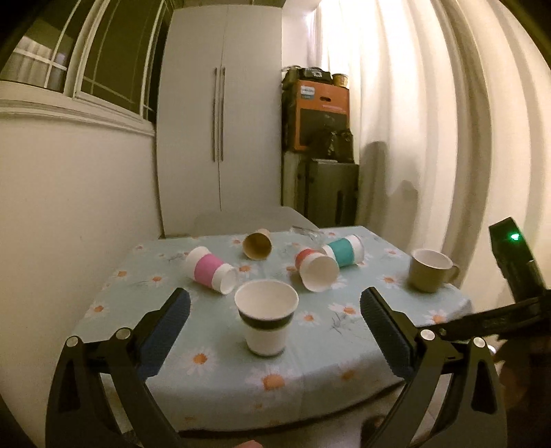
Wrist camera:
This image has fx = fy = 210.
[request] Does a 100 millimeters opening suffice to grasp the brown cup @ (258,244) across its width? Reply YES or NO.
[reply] YES.
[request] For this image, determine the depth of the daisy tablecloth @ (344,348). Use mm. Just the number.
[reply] 260
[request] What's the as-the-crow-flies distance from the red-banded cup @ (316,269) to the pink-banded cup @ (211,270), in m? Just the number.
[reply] 0.192
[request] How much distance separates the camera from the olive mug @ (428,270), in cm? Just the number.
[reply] 33.9
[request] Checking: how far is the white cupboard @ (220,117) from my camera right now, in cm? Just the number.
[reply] 143.7
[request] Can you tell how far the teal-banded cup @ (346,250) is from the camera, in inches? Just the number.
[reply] 17.8
